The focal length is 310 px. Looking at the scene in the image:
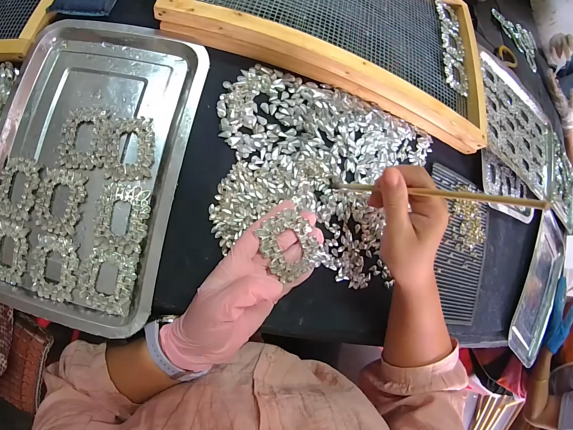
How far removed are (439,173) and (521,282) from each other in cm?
30.8

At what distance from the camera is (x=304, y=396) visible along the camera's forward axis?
0.27 meters

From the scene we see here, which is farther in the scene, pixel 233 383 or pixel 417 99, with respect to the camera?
pixel 417 99

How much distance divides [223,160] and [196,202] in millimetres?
48

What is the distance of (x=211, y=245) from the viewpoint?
0.28 meters

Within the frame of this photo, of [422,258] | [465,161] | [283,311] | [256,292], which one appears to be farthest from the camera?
[465,161]

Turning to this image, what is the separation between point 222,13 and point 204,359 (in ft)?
1.04

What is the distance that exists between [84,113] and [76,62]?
0.07 m

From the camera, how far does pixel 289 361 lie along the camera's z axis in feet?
1.13

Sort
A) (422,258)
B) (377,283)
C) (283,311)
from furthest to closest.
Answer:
(377,283)
(283,311)
(422,258)

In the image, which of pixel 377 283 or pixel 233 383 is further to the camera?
pixel 377 283

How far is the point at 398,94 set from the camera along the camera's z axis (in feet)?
1.05

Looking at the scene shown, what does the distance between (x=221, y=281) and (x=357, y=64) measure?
252 millimetres

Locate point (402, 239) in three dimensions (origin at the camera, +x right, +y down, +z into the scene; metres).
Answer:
(0.093, 0.018, 0.234)

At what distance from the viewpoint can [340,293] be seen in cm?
32.1

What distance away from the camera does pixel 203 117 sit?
0.927ft

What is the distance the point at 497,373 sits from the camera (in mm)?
652

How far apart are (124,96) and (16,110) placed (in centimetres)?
12.2

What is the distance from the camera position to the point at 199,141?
281 millimetres

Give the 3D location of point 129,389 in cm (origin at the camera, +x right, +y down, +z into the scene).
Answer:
(-14.8, 17.1, 23.9)

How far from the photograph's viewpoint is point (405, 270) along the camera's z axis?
0.812 feet

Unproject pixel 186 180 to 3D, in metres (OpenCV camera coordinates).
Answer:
(-0.091, -0.032, 0.275)
